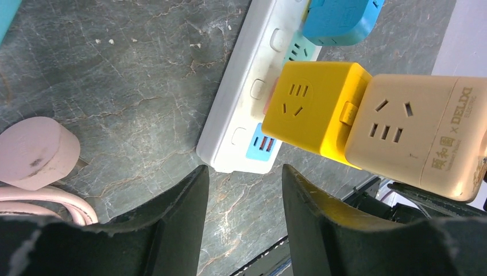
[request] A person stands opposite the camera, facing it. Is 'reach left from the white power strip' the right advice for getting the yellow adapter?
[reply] yes
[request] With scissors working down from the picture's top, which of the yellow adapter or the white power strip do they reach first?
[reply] the yellow adapter
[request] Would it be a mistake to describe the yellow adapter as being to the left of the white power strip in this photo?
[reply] yes
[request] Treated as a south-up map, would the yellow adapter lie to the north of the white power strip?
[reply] no
